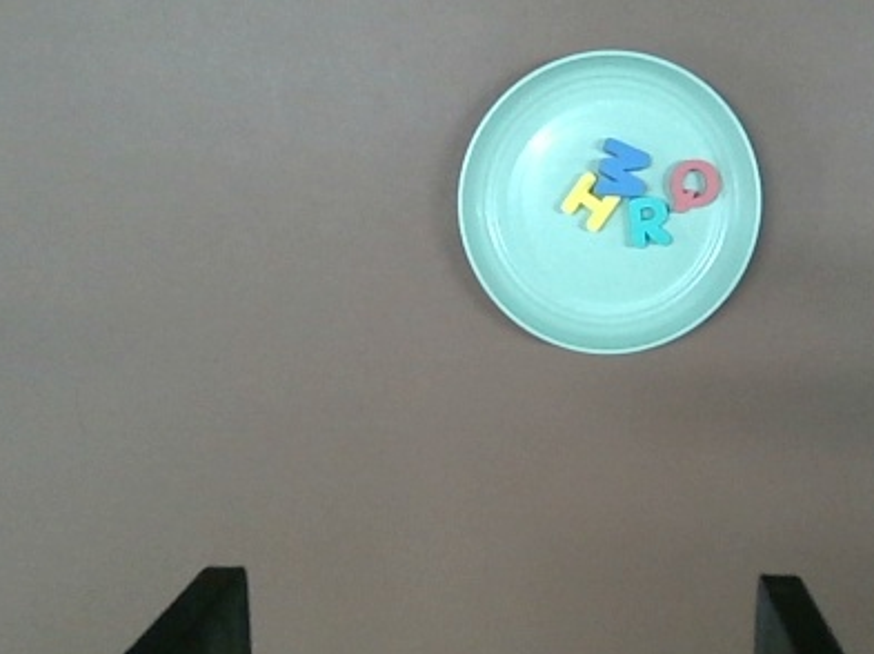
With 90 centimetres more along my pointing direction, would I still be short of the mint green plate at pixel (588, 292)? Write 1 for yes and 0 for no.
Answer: 0
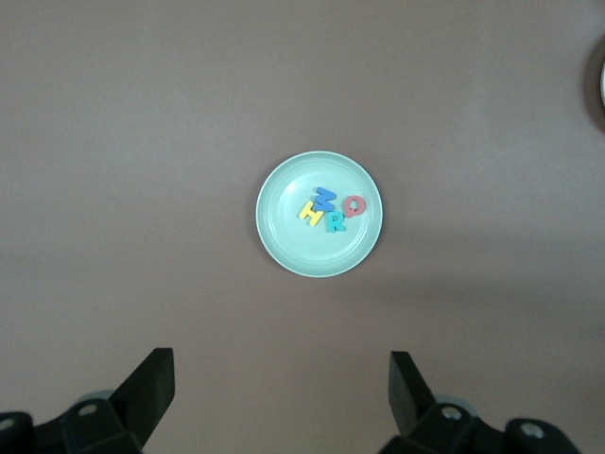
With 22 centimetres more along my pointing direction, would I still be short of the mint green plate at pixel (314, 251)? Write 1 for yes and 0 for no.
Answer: 1
